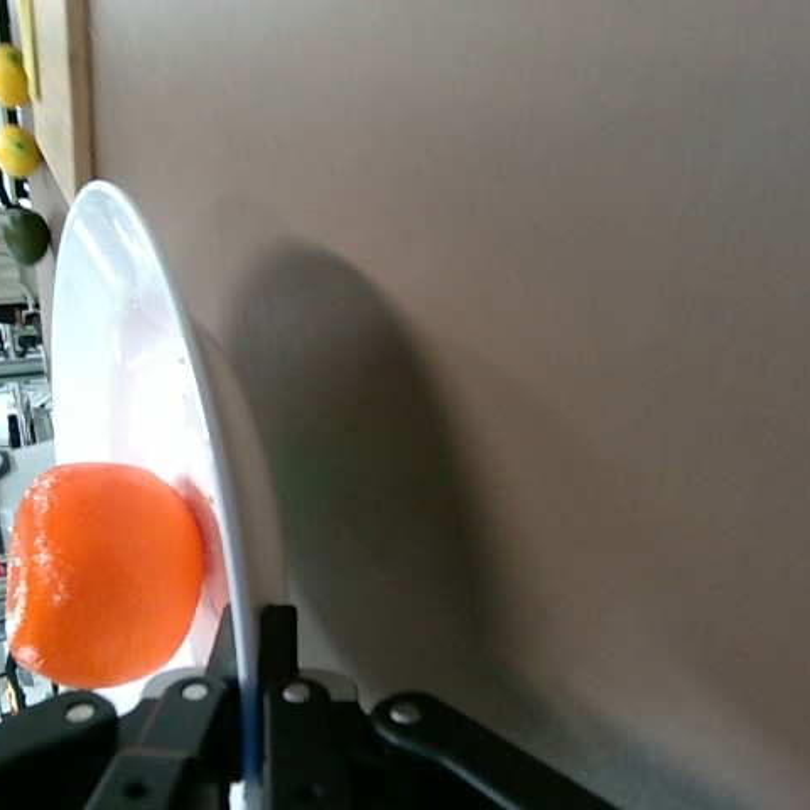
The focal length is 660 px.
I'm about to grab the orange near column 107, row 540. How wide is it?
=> 6.3 centimeters
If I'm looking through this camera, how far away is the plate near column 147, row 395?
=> 26.2 centimeters
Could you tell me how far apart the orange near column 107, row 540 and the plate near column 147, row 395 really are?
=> 7.1 centimeters
